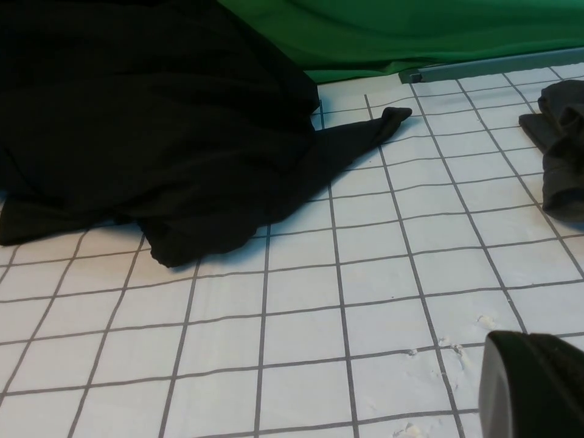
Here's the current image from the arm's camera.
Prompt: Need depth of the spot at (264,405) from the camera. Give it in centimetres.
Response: 27.7 centimetres

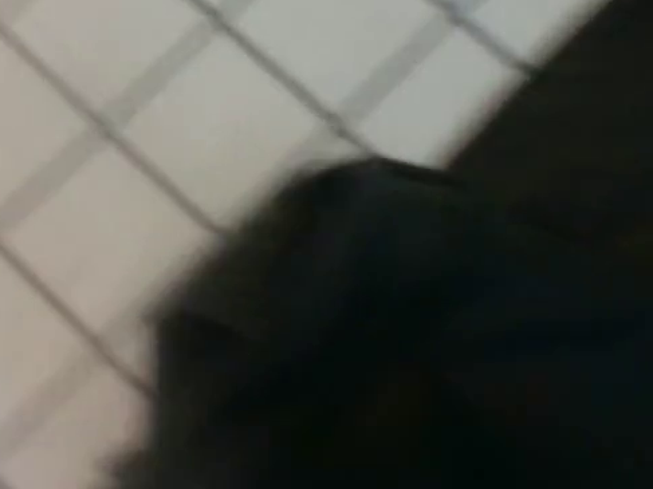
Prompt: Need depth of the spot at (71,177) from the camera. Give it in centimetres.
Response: 33.2 centimetres

